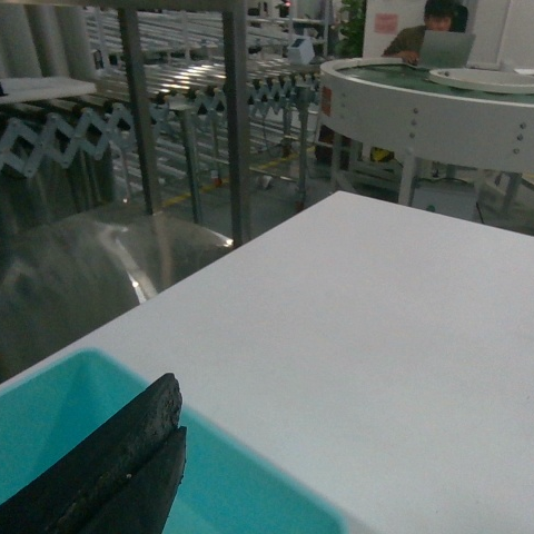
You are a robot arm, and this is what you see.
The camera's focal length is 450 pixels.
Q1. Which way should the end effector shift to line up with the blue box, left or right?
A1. Left.

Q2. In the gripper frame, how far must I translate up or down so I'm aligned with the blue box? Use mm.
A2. 176mm down.

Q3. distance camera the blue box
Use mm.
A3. 313mm.

